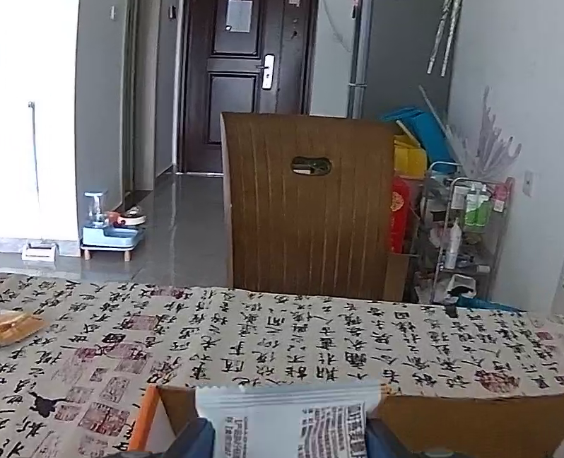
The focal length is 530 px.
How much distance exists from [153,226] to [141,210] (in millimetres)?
129

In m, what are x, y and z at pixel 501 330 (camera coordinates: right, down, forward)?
(0.257, 0.113, 0.572)

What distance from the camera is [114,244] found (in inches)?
105.06

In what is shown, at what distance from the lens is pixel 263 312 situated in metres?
0.578

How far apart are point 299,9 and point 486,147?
8.933 ft

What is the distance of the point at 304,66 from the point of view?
4463 mm

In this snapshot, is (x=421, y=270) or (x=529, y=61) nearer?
(x=529, y=61)

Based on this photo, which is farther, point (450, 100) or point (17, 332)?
point (450, 100)

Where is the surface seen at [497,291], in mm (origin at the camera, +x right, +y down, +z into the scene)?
(853, 231, 1966)

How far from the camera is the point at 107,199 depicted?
3.076m

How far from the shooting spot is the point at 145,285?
0.624m

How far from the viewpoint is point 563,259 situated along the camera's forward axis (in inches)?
56.77

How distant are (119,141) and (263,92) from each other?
166.8cm

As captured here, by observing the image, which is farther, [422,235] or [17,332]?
[422,235]

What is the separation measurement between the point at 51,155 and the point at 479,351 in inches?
98.18

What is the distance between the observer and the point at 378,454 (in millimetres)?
112

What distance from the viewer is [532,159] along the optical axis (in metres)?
1.742

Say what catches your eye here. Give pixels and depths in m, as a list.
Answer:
- orange cardboard box (483,423): 0.330 m
